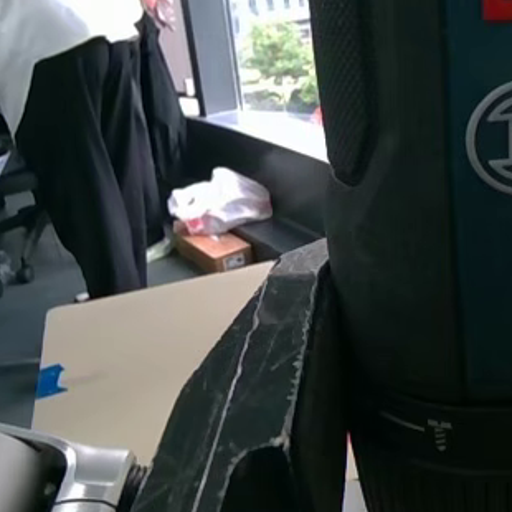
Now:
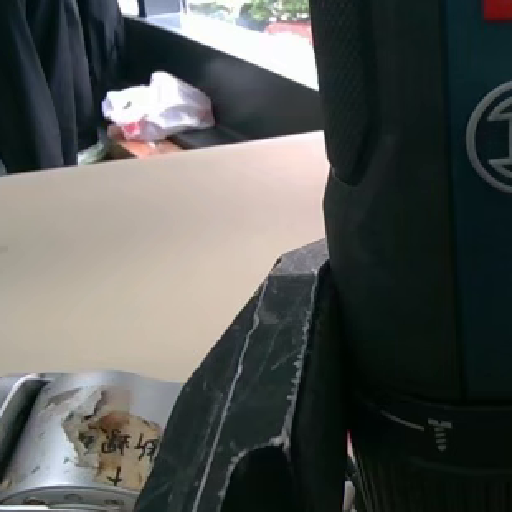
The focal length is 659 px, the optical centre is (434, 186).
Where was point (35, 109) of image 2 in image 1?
[109, 215]
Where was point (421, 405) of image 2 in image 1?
on the gripper
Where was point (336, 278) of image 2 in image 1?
on the gripper
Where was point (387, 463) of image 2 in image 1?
on the gripper
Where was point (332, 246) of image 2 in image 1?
on the gripper
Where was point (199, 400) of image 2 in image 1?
on the gripper
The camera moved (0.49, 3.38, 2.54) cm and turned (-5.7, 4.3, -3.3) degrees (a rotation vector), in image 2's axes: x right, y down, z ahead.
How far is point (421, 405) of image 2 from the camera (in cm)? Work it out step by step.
Same point in image 1: it moves with the camera, so can't triangulate
Depth by eye ~ 7.4 cm
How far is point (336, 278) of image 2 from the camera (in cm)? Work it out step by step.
Same point in image 1: it moves with the camera, so can't triangulate
Depth by eye ~ 7.6 cm
